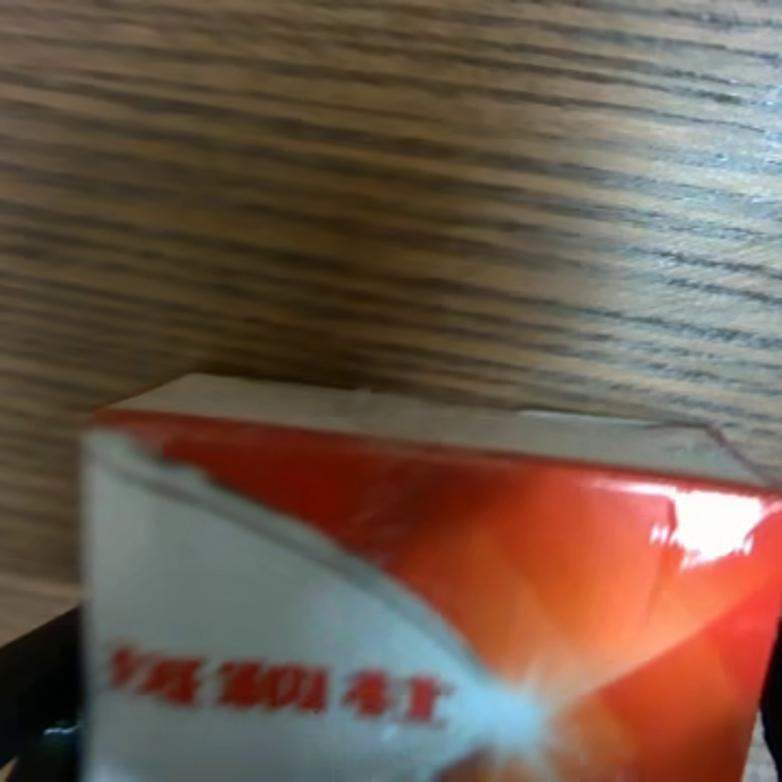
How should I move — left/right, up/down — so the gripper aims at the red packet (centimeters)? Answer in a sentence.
The planar move that aligns the end effector with the red packet is 0.1 cm to the left and 2.4 cm up.
